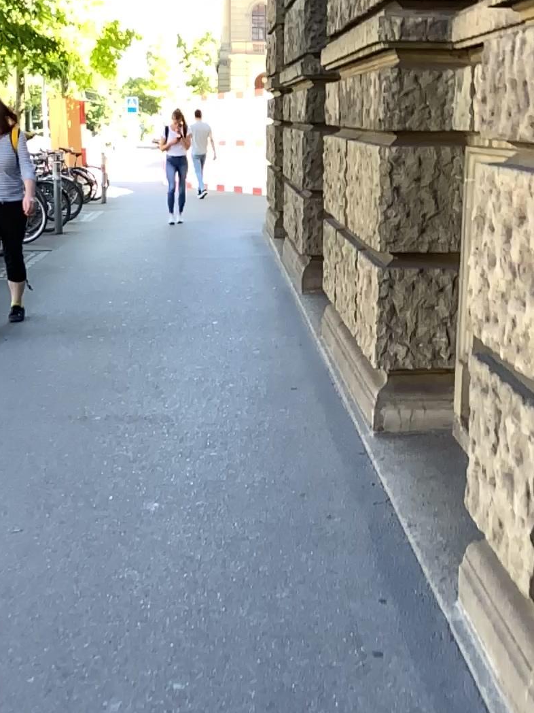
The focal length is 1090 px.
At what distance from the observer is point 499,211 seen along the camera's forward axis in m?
2.75

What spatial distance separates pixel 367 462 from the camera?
14.5 ft

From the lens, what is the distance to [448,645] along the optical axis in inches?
115

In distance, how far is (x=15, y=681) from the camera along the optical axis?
2.78 meters

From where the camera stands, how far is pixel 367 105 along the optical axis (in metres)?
4.58

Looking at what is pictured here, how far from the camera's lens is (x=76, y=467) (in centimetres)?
445

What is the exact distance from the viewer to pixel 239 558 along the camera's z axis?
353 centimetres

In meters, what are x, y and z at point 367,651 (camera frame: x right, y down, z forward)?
(0.27, 0.79, 2.90)

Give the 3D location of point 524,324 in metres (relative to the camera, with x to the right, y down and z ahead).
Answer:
(0.59, -0.07, 2.47)

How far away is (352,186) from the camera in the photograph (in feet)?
15.9

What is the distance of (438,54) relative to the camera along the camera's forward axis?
4133 mm
